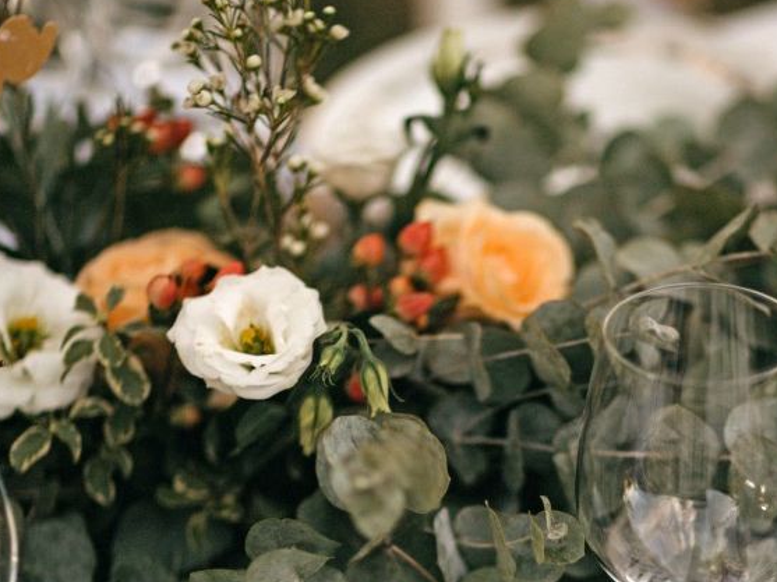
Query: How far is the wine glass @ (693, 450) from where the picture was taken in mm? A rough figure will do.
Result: 719
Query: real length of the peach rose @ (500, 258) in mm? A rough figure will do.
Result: 79
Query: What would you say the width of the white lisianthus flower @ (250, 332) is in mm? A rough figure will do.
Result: 59
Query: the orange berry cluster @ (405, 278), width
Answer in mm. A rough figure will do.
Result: 45
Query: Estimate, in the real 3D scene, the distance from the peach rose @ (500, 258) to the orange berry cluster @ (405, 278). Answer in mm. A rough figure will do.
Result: 48
